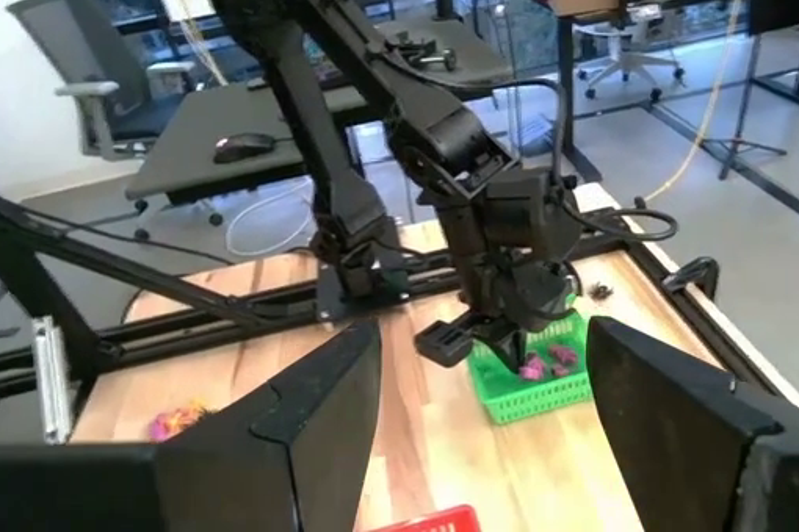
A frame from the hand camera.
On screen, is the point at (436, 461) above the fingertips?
no
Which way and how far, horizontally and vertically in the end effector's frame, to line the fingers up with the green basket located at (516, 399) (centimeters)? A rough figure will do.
right: 6 cm and down: 26 cm
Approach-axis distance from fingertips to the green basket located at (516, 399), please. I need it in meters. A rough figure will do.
0.32 m
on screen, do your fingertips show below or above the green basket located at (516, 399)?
above
